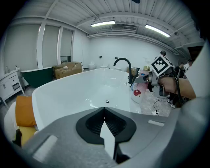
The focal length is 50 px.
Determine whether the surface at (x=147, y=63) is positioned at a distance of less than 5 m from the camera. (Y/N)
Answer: Y
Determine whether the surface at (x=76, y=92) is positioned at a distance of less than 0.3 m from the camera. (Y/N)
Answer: N
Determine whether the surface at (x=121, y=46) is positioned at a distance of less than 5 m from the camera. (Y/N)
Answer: Y
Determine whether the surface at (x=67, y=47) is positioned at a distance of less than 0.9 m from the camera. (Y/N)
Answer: N
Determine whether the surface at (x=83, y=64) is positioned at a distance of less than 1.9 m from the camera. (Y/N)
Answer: N
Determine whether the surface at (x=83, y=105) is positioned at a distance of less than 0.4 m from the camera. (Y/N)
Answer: N
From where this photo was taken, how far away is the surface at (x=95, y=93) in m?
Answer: 1.07 m
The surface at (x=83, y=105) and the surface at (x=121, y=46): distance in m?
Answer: 3.61 m
